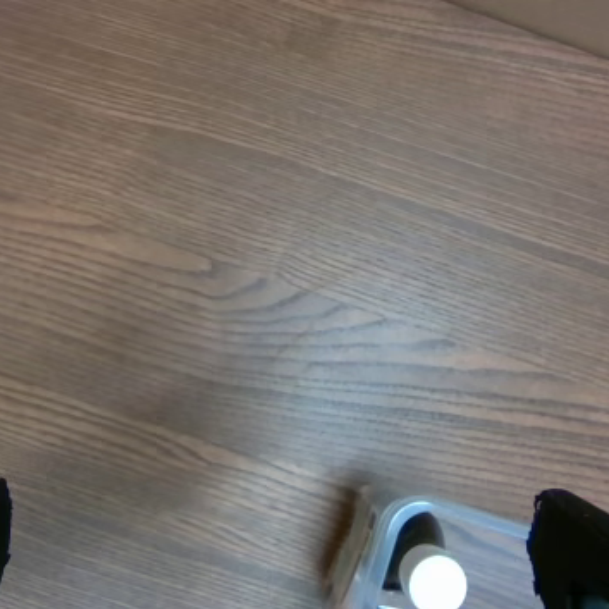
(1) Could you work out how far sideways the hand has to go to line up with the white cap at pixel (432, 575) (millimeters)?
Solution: Right 82 millimeters.
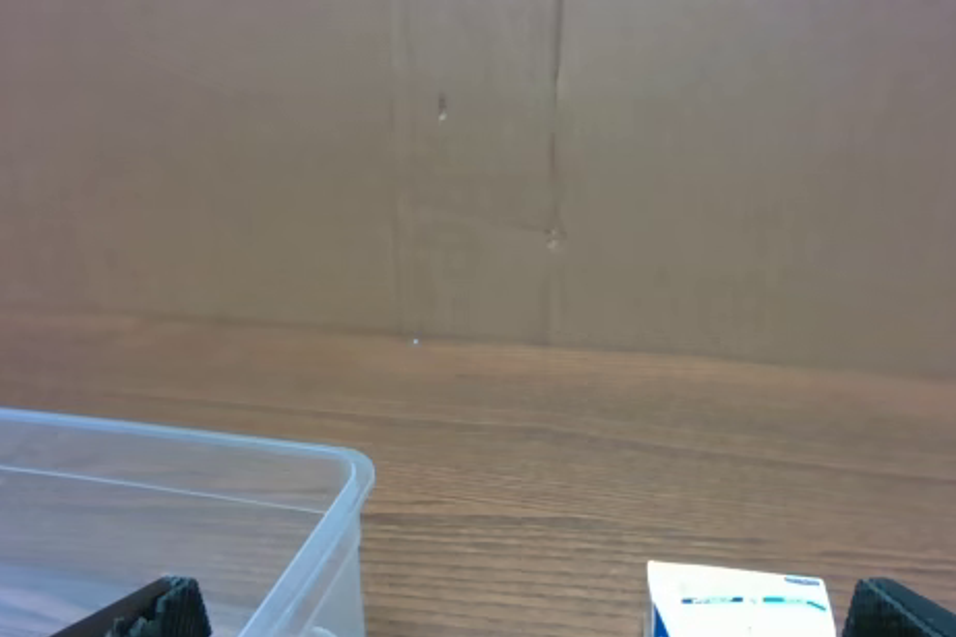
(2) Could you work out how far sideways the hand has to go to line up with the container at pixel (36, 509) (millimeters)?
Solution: Left 257 millimeters.
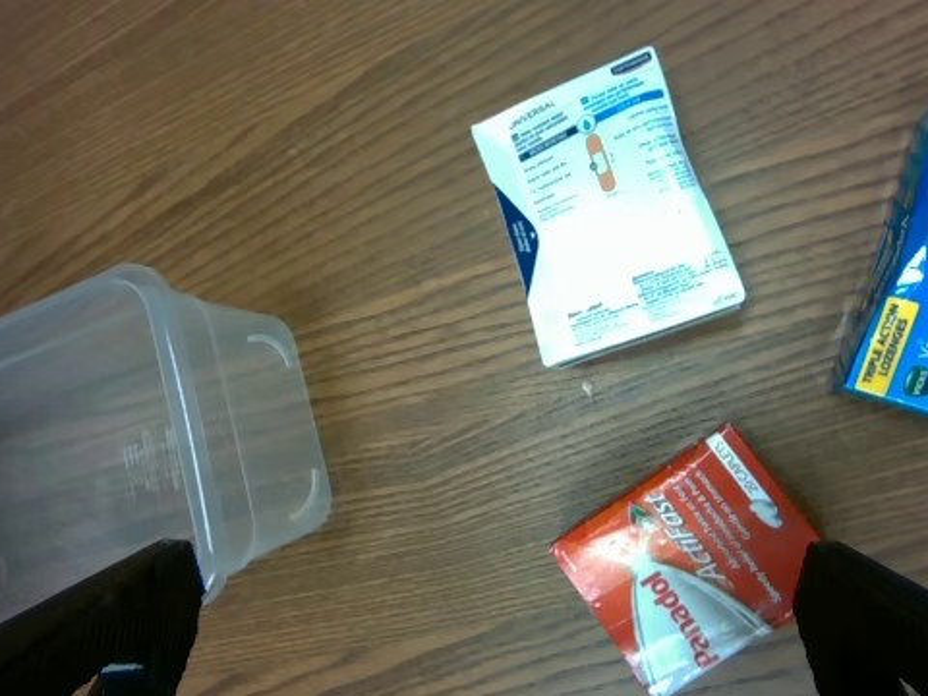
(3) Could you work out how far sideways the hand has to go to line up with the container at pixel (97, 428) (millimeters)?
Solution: Left 233 millimeters.
